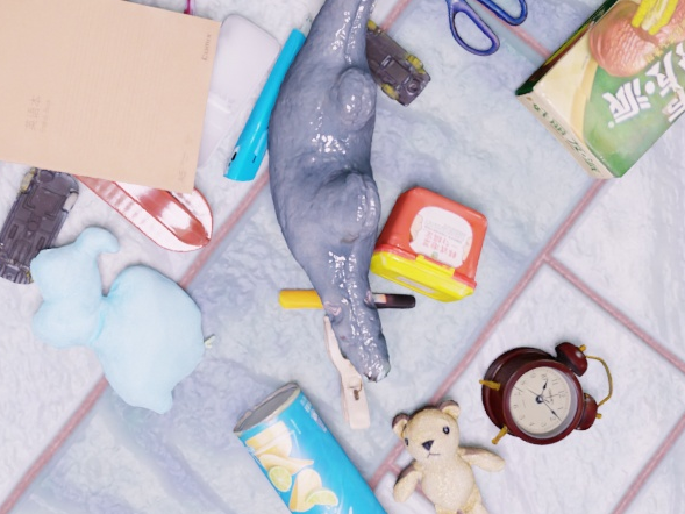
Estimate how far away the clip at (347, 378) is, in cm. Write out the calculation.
Opposite edges: (326, 315), (356, 429)
Physical size parallel to the image plane ≈ 10.4 cm
Size in the image = √((356 − 326)² + (429 − 315)²) = 118 px
Focal length ≈ 1070 px
Distance from the camera = focal length × physical size ÷ size in the image = 1070 × 10.4 ÷ 118 = 94.3 cm
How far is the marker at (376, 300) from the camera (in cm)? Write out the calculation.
Opposite edges: (278, 299), (415, 303)
Physical size parallel to the image plane ≈ 12.2 cm
Size in the image = √((415 − 278)² + (303 − 299)²) = 137 px
Distance from the camera = focal length × physical size ÷ size in the image = 1070 × 12.2 ÷ 137 = 95.3 cm
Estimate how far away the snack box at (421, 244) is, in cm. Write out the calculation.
Opposite edges: (375, 244), (476, 286)
Physical size parallel to the image plane ≈ 9.5 cm
Size in the image = √((476 − 375)² + (286 − 244)²) = 109 px
Distance from the camera = focal length × physical size ÷ size in the image = 1070 × 9.5 ÷ 109 = 93.3 cm
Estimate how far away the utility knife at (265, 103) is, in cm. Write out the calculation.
Opposite edges: (292, 30), (238, 182)
Physical size parallel to the image plane ≈ 14.2 cm
Size in the image = √((292 − 238)² + (182 − 30)²) = 161 px
Distance from the camera = focal length × physical size ÷ size in the image = 1070 × 14.2 ÷ 161 = 94.4 cm
